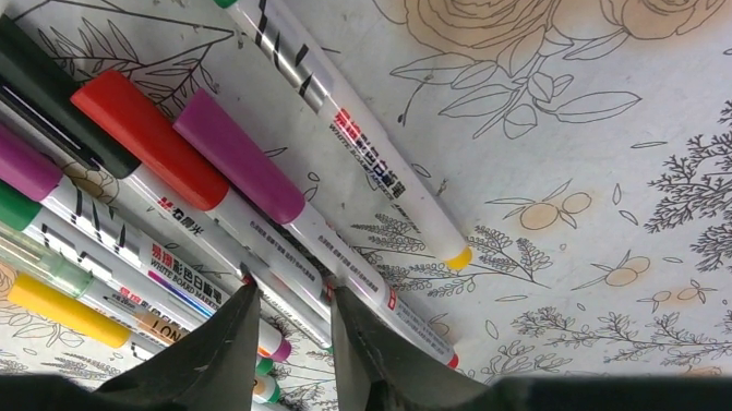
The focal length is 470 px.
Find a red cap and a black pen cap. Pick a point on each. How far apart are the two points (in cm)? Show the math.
Red cap: at (107, 99), depth ≈ 10.2 cm
Black pen cap: at (18, 72), depth ≈ 10.2 cm
Difference across the image ≈ 2.0 cm
Depth difference = 10.2 - 10.2 = 0.0 cm
Straight-line distance = √(difference across the image² + depth difference²) = √(2.0² + 0.0²) = 2.0 cm
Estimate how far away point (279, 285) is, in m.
0.147
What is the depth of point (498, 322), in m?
0.179
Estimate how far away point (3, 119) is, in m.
0.118
